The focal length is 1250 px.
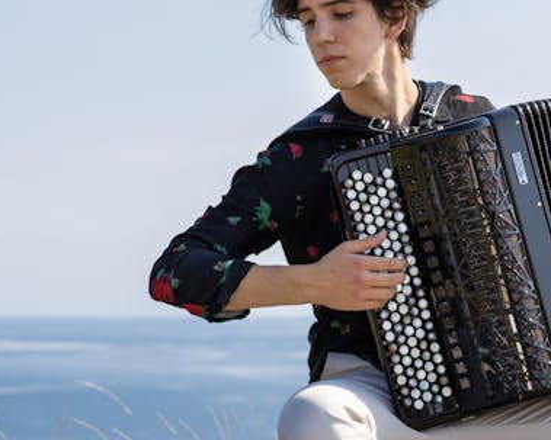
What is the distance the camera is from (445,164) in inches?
132

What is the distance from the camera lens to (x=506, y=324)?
3.34 m

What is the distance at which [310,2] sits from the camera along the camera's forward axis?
12.6 ft

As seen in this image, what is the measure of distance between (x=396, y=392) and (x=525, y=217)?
598 mm

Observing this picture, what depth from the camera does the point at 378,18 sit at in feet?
12.8

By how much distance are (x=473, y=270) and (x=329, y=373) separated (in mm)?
595

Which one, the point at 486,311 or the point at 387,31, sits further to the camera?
the point at 387,31

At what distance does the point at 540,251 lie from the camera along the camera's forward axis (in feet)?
11.1

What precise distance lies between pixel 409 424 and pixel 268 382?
75119 mm

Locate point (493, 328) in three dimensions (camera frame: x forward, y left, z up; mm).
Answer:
(3335, -589, -294)

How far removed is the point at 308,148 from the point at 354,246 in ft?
1.84

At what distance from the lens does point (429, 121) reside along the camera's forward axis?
3827 mm

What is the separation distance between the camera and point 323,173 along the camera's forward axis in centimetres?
372

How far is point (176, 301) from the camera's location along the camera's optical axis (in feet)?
11.6

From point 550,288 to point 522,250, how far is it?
0.43 feet

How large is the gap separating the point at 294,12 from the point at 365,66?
0.36 m

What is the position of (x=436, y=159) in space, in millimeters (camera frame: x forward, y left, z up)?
(3346, -433, 164)

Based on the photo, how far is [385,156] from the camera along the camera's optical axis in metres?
3.34

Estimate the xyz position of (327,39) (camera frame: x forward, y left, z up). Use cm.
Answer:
(379, -16, 54)

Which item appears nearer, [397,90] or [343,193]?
[343,193]
